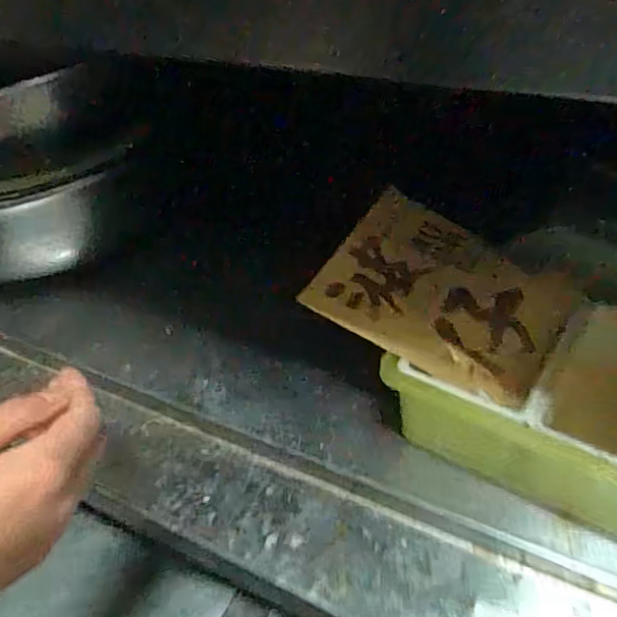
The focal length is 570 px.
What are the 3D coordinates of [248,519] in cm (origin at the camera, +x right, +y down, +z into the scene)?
(-3.6, 12.9, 35.1)

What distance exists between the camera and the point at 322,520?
1.134 ft

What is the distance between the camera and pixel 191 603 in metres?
0.50

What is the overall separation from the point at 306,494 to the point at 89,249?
283mm

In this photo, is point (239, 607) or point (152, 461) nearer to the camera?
point (152, 461)

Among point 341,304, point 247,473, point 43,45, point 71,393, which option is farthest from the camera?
point 43,45

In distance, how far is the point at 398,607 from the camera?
30.8 centimetres

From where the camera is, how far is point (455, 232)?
0.37m

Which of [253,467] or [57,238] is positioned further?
[57,238]

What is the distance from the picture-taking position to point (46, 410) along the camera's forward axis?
0.28m

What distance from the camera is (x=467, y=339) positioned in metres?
0.32

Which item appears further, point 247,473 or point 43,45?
point 43,45

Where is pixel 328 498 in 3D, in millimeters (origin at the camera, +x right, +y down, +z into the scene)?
(12, 118, 356)

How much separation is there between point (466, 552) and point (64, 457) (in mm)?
220

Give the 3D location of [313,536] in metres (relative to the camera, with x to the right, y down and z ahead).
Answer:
(0.003, 0.135, 0.340)

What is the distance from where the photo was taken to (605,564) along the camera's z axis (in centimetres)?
29.5

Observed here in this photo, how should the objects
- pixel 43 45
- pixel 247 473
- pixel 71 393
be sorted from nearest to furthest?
pixel 71 393
pixel 247 473
pixel 43 45

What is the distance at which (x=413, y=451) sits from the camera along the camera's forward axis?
0.35 meters

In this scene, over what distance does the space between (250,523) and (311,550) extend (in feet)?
0.13

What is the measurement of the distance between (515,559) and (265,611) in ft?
0.85

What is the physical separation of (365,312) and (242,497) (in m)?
0.14

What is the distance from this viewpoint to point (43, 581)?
521 mm

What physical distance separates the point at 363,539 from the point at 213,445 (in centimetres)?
12.1
